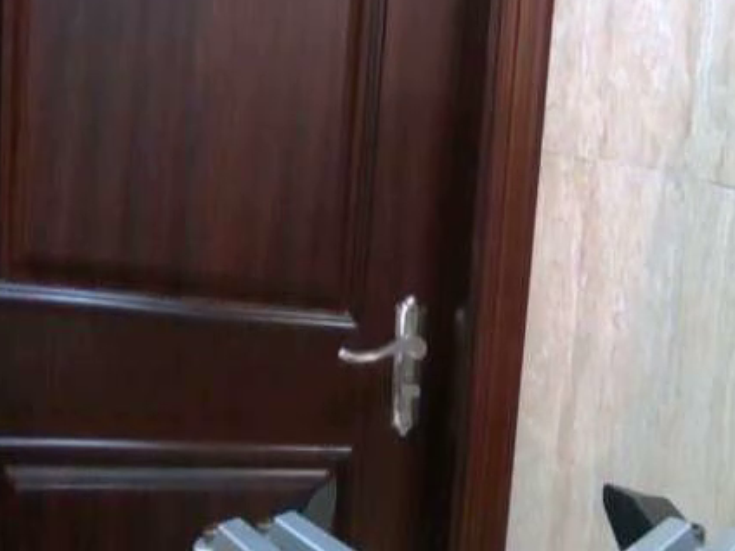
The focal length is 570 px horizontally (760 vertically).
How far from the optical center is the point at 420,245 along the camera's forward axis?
0.79m

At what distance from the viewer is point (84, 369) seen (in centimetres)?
72.1

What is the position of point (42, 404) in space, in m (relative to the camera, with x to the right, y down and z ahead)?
(-0.376, 0.115, 0.716)

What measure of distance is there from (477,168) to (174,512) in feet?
1.67

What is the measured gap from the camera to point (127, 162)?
0.72 m

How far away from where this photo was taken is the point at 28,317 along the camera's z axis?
708 millimetres

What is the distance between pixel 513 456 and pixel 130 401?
1.566 feet

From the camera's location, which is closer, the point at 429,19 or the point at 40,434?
the point at 40,434

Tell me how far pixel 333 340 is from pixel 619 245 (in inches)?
15.76

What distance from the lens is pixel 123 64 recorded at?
0.72 m

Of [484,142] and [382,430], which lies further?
[382,430]

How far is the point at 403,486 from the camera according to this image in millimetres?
796

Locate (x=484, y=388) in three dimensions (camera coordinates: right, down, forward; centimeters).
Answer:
(14.9, 10.6, 69.0)

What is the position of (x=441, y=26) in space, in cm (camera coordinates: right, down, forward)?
(10.5, -25.6, 77.8)

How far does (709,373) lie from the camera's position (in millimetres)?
767

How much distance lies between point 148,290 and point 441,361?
0.38 m

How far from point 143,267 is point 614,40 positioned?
639 millimetres

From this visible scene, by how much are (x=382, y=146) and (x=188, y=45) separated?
0.828 feet

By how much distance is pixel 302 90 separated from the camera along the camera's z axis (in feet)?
2.47

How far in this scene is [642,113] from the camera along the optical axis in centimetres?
73.2

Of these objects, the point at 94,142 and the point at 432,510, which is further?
the point at 432,510
